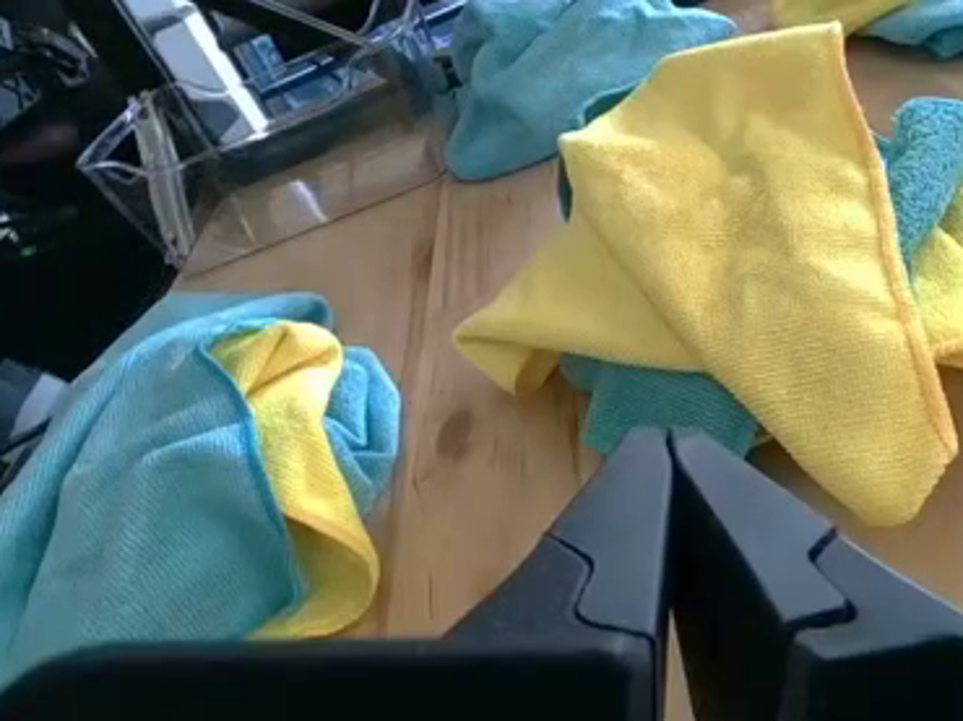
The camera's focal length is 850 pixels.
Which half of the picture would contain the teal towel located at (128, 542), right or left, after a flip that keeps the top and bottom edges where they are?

right

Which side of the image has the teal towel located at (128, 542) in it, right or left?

left

